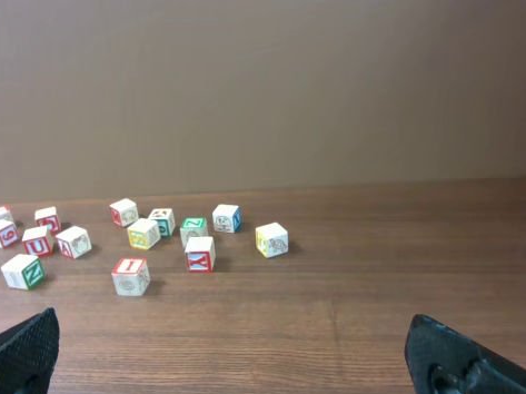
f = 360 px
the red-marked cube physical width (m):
0.039
